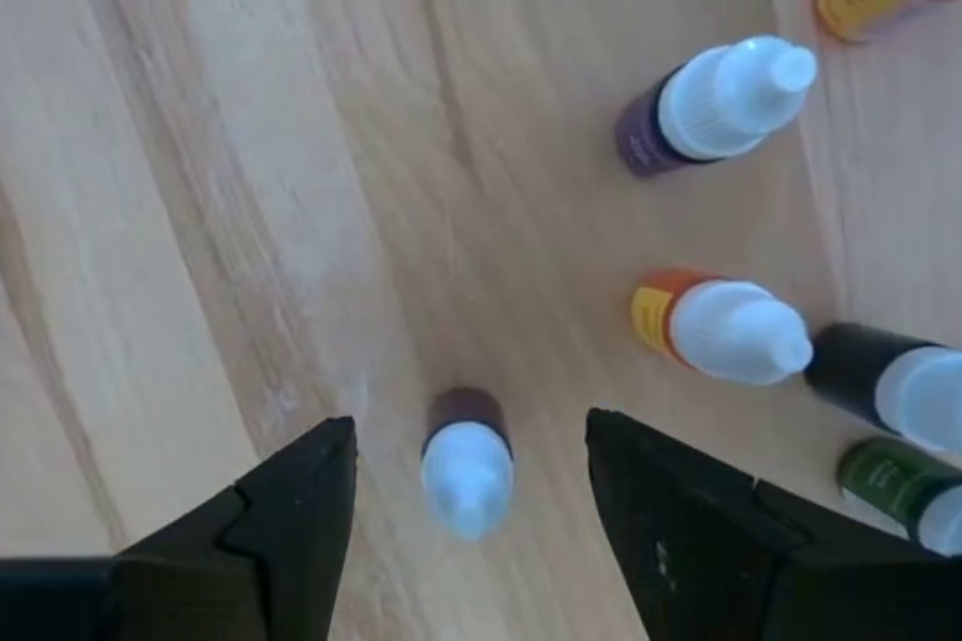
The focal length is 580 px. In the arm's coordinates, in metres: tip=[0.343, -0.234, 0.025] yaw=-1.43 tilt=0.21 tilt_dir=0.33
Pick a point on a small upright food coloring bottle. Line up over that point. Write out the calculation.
Small upright food coloring bottle: at (462, 472)
Going straight down, the gripper lands at: (467, 422)
Error right in the picture ≈ -0.002 m
Error up in the picture ≈ -0.006 m
Picture right, in the arm's axes = (cos(yaw), sin(yaw)) = (cos(-1.43), sin(-1.43)) = (0.140, -0.990)
Picture up, in the arm's axes = (-sin(yaw), cos(yaw)) = (0.990, 0.140)
Move = error right × picture right + error up × picture up = -0.002 × (0.140, -0.990) + (-0.006) × (0.990, 0.140) = (-0.006, 0.001) m
Goal = tip + move = (0.343, -0.234) + (-0.006, 0.001) = (0.337, -0.233) m
Length of the move = √((-0.006)² + 0.001²) = 0.006 m
Already lined up (within 0.02 m)? 0.006 < 0.02, so yes
